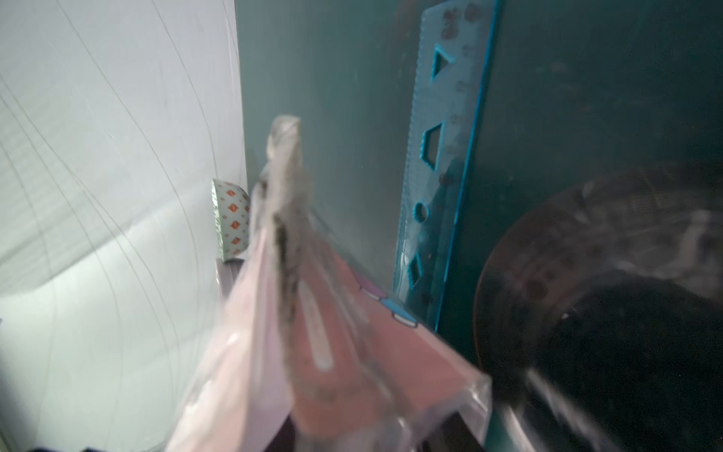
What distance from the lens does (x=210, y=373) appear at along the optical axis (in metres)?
0.084

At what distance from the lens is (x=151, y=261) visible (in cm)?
44.6

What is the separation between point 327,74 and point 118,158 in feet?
1.337

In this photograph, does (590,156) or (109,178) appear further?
(109,178)

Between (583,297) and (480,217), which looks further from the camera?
(480,217)

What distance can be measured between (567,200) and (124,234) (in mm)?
568

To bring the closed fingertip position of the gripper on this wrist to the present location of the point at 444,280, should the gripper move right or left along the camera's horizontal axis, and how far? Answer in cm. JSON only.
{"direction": "right", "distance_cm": 3.2}

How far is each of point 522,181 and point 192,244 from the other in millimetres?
543

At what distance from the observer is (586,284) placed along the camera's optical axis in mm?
65

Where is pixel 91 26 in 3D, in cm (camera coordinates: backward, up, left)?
(-32.7, 23.5, 35.4)

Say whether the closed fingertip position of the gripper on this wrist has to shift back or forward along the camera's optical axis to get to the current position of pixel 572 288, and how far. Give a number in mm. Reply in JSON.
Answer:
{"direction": "back", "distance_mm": 28}

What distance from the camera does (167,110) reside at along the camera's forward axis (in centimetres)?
39.1

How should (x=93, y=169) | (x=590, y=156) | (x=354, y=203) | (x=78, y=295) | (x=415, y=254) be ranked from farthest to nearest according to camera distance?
(x=78, y=295), (x=93, y=169), (x=354, y=203), (x=415, y=254), (x=590, y=156)

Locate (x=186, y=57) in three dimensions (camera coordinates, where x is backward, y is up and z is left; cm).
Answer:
(-38.4, 23.3, 27.1)

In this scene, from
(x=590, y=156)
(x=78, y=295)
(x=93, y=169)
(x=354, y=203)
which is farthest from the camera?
(x=78, y=295)

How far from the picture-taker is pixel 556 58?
66 millimetres

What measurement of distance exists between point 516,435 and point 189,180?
51.7 centimetres

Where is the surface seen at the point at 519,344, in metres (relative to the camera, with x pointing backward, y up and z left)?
(-0.081, -0.036, -0.049)

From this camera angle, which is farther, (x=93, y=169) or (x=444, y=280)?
(x=93, y=169)

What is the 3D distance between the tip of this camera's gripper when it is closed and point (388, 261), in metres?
0.051

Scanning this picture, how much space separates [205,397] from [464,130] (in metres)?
0.119

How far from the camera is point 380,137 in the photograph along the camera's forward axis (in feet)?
0.422

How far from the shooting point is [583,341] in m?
0.067

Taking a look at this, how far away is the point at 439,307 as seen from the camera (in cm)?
10.8

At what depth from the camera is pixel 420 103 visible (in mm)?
105

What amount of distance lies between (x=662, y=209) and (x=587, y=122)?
2.4cm

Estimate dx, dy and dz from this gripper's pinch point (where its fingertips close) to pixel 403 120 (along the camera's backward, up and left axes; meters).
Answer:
(-0.019, 0.093, -0.017)
